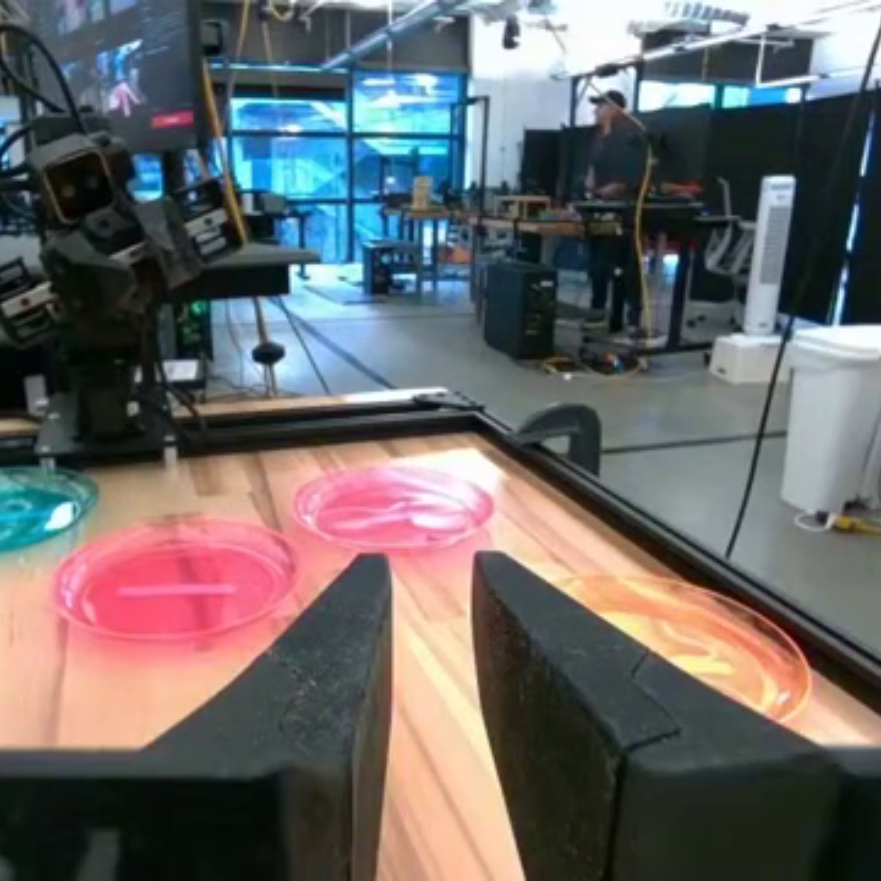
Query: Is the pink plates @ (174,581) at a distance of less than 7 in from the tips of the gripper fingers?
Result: Nope
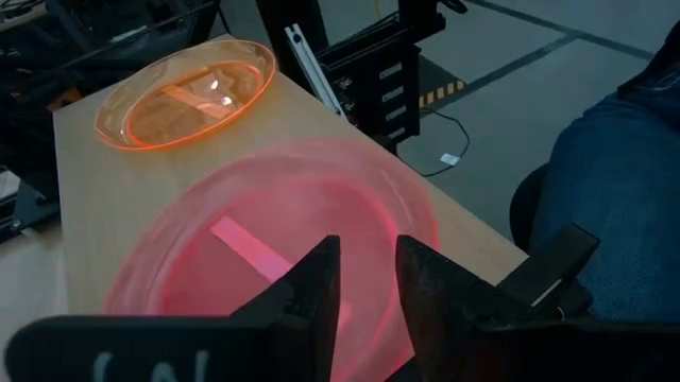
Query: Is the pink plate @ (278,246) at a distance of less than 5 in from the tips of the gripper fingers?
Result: Yep
